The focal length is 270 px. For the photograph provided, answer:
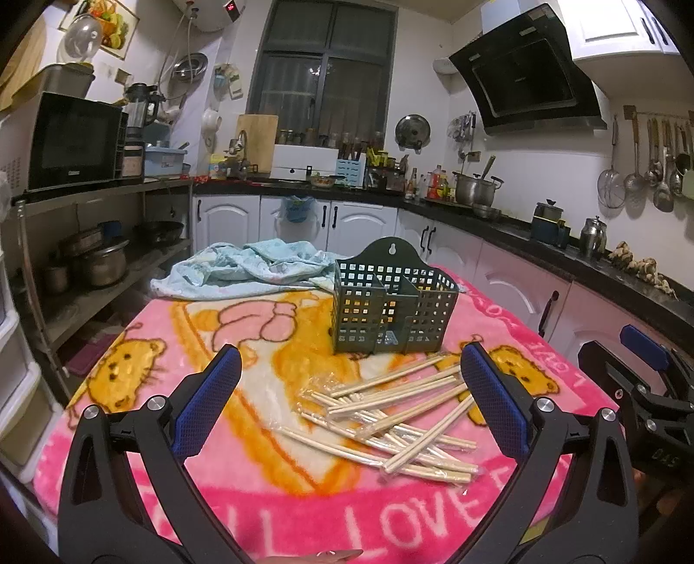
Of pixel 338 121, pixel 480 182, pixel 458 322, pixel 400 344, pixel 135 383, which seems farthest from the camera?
pixel 338 121

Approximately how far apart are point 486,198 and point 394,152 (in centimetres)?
103.2

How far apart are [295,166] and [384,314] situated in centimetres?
184.3

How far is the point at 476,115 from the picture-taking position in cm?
156.0

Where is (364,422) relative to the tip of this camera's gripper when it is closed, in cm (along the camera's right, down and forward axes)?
(1.9, 12.5, 13.0)

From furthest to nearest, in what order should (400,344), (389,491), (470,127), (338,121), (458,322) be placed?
(338,121), (470,127), (458,322), (400,344), (389,491)

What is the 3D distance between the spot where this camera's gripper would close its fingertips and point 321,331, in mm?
308

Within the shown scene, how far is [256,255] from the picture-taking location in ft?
2.150

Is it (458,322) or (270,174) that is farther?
(270,174)

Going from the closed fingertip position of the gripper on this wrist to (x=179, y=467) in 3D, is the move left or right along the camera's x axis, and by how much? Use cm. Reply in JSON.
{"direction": "left", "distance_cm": 4.1}

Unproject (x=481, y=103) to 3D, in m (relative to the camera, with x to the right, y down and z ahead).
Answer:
(0.841, -1.078, 1.263)

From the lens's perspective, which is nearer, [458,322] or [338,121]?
[458,322]

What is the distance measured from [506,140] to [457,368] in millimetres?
1582

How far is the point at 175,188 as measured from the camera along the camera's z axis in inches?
50.64

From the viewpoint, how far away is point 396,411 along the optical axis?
283mm

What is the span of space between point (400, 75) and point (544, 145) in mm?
1402

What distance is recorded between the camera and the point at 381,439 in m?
0.240

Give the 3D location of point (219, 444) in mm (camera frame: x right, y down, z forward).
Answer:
(-125, 165, 202)

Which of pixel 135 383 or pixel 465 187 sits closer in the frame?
pixel 135 383

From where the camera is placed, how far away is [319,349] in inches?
15.08

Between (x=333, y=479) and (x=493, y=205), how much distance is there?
170.7 cm

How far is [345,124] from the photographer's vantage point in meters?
1.960

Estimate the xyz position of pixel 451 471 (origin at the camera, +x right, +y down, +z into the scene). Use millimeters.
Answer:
(100, 187, 190)

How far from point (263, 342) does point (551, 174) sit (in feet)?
4.743

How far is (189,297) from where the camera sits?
17.79 inches

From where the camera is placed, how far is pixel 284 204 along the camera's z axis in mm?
1464

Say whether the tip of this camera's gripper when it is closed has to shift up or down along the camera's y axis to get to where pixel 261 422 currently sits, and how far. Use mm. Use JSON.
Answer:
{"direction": "down", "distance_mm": 120}
